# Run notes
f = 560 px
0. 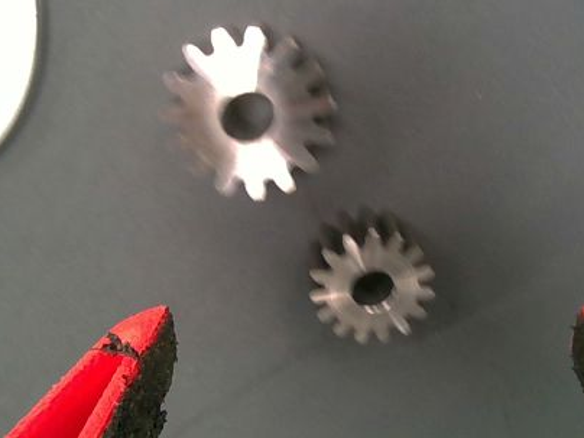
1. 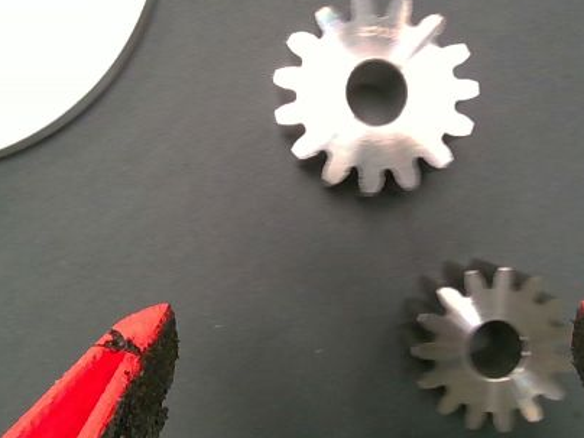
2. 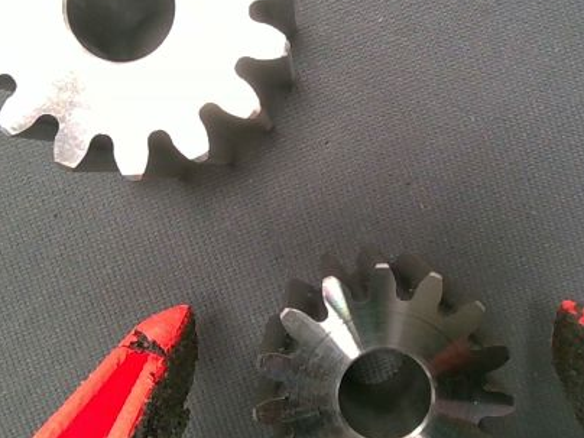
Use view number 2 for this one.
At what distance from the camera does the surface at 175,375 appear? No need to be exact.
0.08 metres.
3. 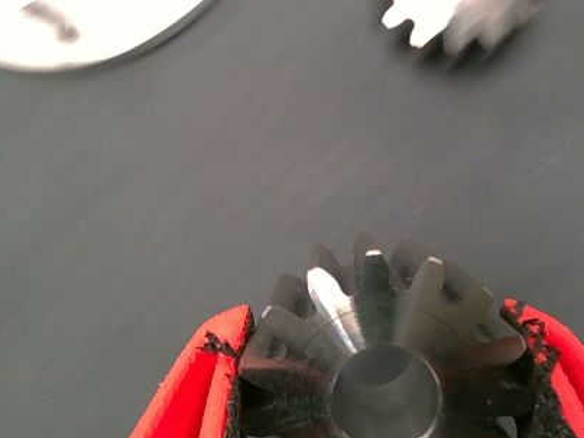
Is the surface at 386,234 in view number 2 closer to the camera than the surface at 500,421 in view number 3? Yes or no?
No.
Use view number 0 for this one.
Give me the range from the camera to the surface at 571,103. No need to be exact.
0.18 metres.
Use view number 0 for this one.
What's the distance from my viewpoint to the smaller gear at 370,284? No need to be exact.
0.19 metres.
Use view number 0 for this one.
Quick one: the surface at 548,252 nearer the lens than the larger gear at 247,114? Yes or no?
No.
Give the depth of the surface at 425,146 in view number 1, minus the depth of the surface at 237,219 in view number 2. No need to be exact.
0.02 metres.
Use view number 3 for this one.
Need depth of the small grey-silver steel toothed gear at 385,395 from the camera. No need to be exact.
0.08 metres.
